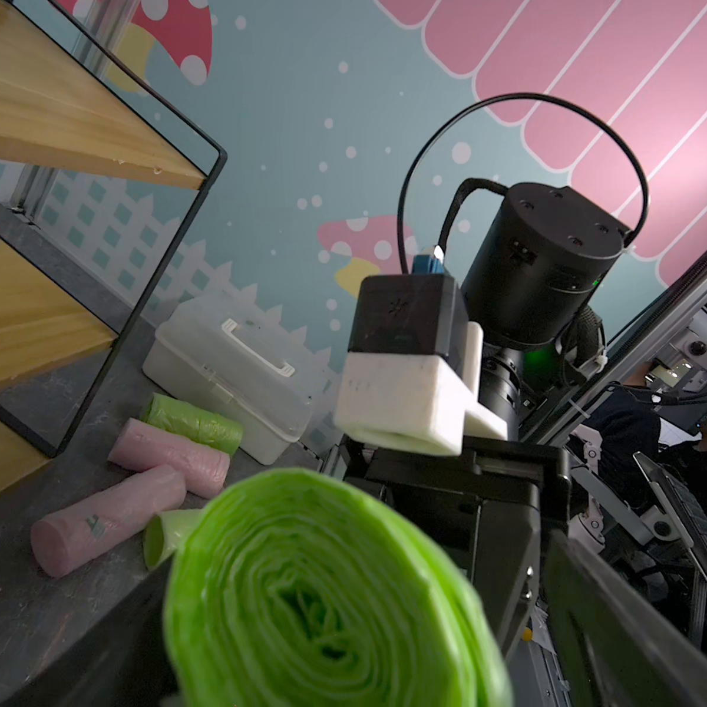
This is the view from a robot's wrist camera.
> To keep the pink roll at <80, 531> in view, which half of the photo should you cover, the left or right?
right
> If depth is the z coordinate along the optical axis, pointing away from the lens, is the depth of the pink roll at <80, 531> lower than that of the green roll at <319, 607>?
no
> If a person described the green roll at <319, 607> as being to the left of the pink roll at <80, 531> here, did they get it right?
no
